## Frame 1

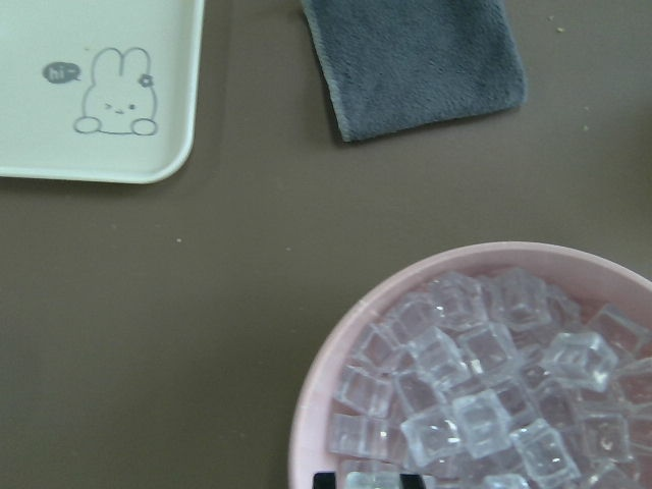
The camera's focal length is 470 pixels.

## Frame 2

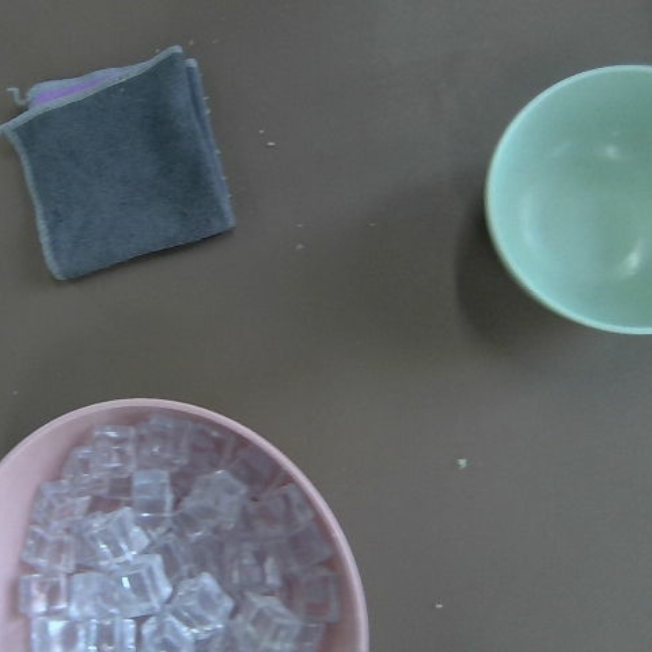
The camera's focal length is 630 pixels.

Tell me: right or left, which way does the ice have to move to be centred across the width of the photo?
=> right
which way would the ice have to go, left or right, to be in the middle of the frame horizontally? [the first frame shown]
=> left
